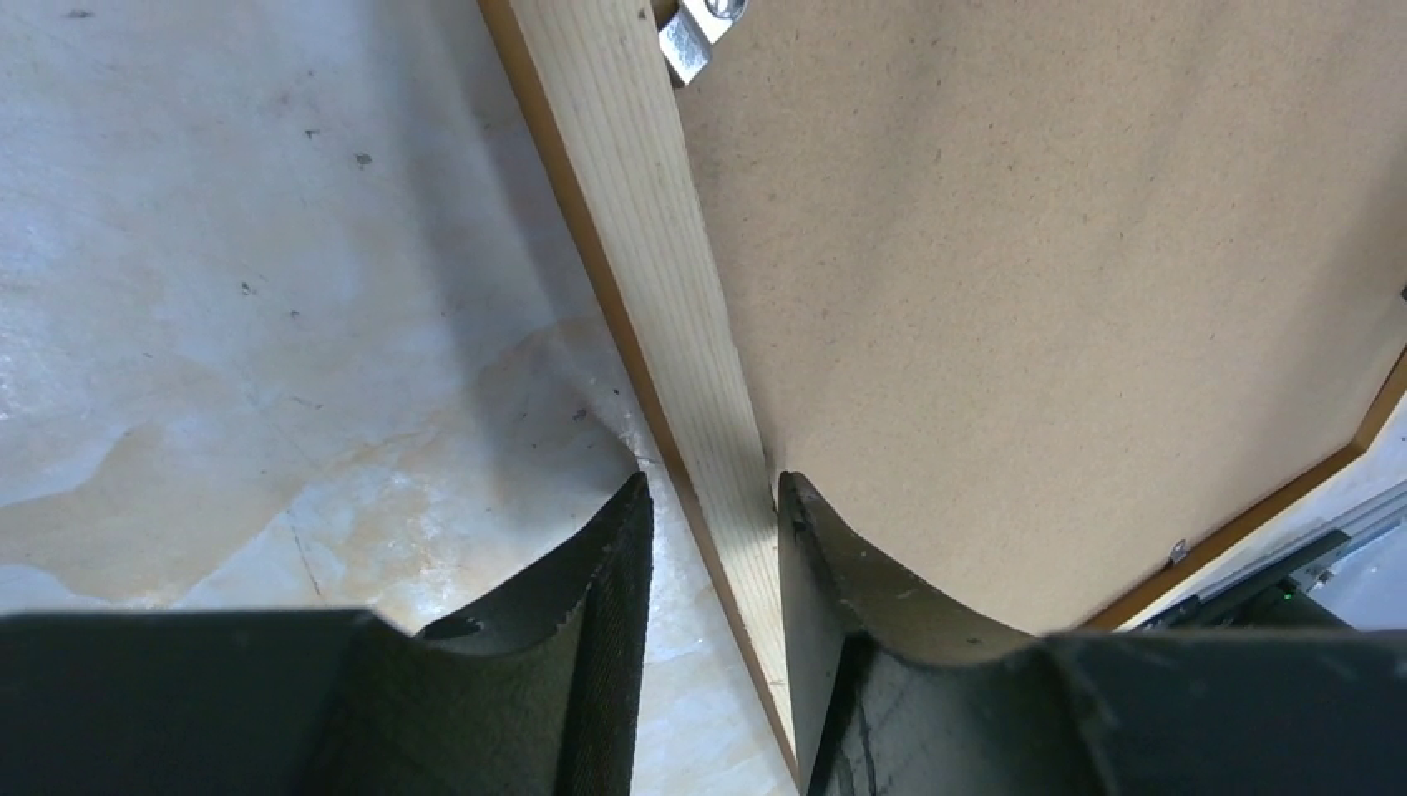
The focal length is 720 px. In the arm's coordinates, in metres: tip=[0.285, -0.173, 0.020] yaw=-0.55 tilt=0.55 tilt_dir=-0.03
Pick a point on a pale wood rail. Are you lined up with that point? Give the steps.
Pale wood rail: at (664, 249)
Spot straight below the gripper: (699, 471)
Error right in the picture ≈ -0.007 m
Error up in the picture ≈ 0.053 m
Picture right, in the arm's axes = (cos(yaw), sin(yaw)) = (cos(-0.55), sin(-0.55)) = (0.853, -0.523)
Picture up, in the arm's axes = (-sin(yaw), cos(yaw)) = (0.523, 0.853)
Move = error right × picture right + error up × picture up = -0.007 × (0.853, -0.523) + 0.053 × (0.523, 0.853) = (0.022, 0.049) m
New position = tip + move = (0.285, -0.173) + (0.022, 0.049) = (0.307, -0.124) m
Length of the move = √(0.022² + 0.049²) = 0.054 m
Lined up (within 0.02 m)? 0.054 ≥ 0.02, so no
